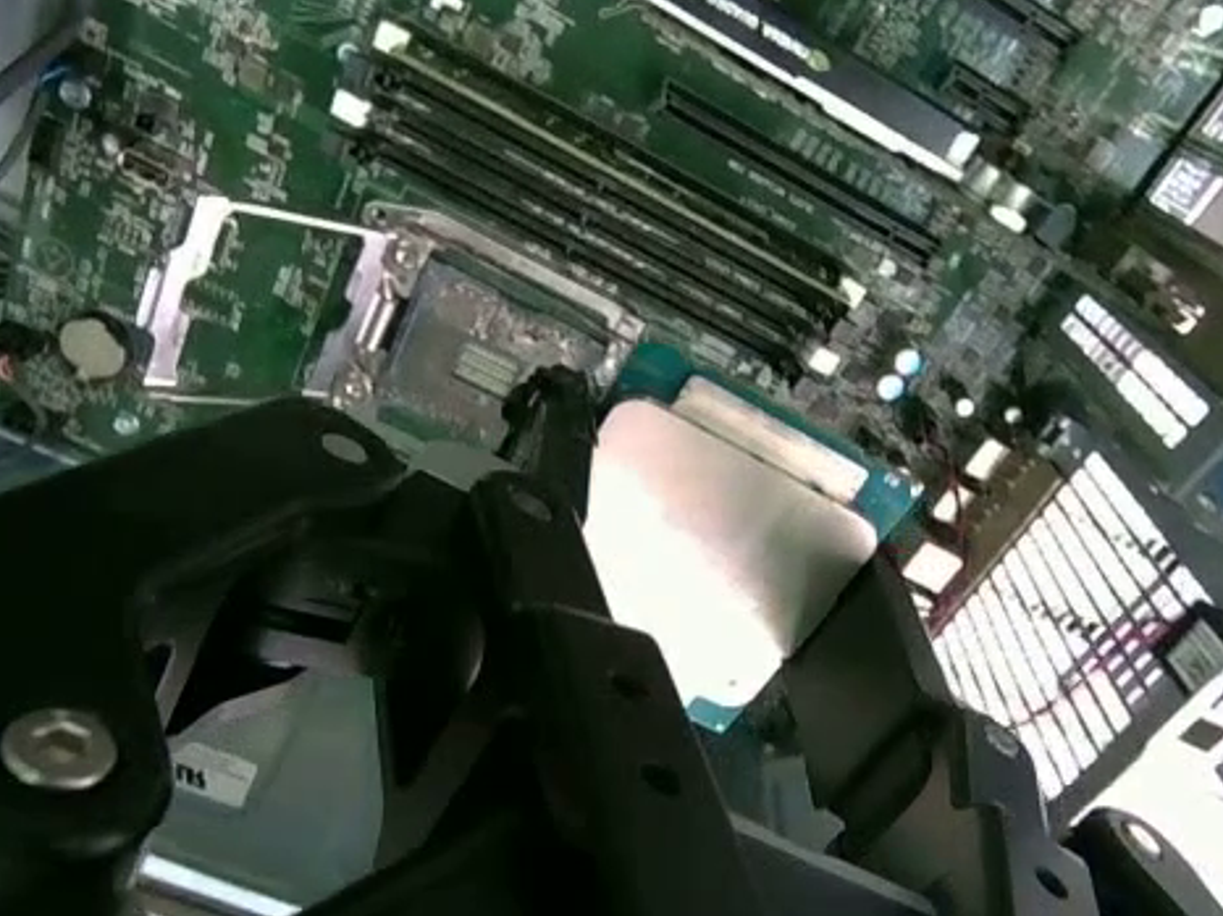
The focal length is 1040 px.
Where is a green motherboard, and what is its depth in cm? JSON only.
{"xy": [604, 182], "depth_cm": 29.5}
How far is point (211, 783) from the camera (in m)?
0.276
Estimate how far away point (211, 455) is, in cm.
9.7
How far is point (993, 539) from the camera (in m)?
0.325
